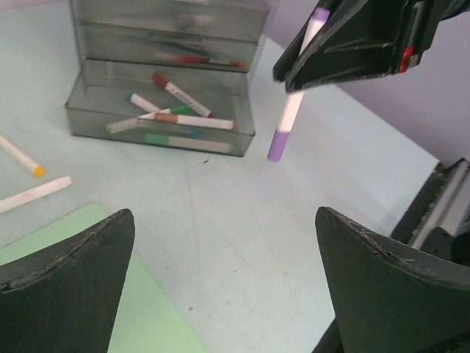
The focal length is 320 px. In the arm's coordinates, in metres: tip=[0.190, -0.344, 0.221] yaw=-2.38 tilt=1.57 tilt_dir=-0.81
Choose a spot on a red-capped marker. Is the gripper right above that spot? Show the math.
Red-capped marker: pixel (159, 79)
Where the gripper would land: (173, 328)
Gap right in the image ≈ -0.062 m
Gap up in the image ≈ 0.359 m
Image right, in the arm's axes = (cos(yaw), sin(yaw)) = (cos(-2.38), sin(-2.38)) = (-0.724, -0.690)
Image up, in the arm's axes = (-sin(yaw), cos(yaw)) = (0.690, -0.724)
Move = gap right * image right + gap up * image up = -0.062 * (-0.724, -0.690) + 0.359 * (0.690, -0.724) = (0.293, -0.217) m
Target = tip + move = (0.190, -0.344) + (0.293, -0.217) = (0.483, -0.561) m
Length of the move = sqrt(0.293^2 + (-0.217)^2) = 0.365 m
Lined up (within 0.02 m)? 0.365 >= 0.02, so no
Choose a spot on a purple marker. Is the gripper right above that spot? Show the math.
Purple marker: pixel (317, 22)
Where the gripper would land: (173, 328)
Gap right in the image ≈ 0.059 m
Gap up in the image ≈ 0.143 m
Image right, in the arm's axes = (cos(yaw), sin(yaw)) = (cos(-2.38), sin(-2.38)) = (-0.724, -0.690)
Image up, in the arm's axes = (-sin(yaw), cos(yaw)) = (0.690, -0.724)
Move = gap right * image right + gap up * image up = 0.059 * (-0.724, -0.690) + 0.143 * (0.690, -0.724) = (0.056, -0.144) m
Target = tip + move = (0.190, -0.344) + (0.056, -0.144) = (0.246, -0.488) m
Length of the move = sqrt(0.056^2 + (-0.144)^2) = 0.155 m
Lined up (within 0.02 m)? 0.155 >= 0.02, so no
